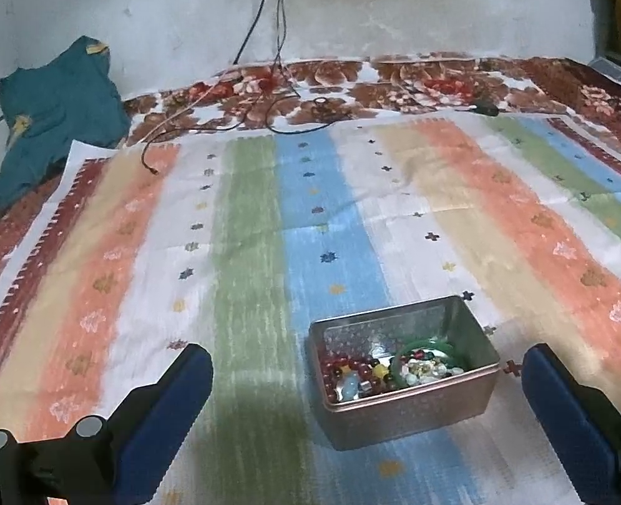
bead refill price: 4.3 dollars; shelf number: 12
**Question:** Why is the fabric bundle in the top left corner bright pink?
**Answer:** It isn't bright pink; the fabric bundle in the top left corner is teal.

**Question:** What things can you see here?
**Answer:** I can see an open metal tin of beads, a striped cloth, a floral cloth, a teal pillow-like bundle and some dark cables.

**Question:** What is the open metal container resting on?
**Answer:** The open metal container is resting on the striped cloth.

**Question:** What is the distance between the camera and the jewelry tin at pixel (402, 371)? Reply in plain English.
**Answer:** In camera coordinates, the jewelry tin at pixel (402, 371) has a depth of 34.4 cm.

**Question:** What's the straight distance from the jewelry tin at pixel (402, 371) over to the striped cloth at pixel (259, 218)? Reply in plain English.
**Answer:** The jewelry tin at pixel (402, 371) and the striped cloth at pixel (259, 218) are 32.8 cm apart.

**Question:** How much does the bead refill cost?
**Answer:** The bead refill costs 4.3 dollars.

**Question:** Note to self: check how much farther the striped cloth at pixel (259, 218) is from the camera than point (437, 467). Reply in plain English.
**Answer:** Behind point (437, 467), at a greater camera distance, sits the striped cloth at pixel (259, 218), by 32.3 cm.

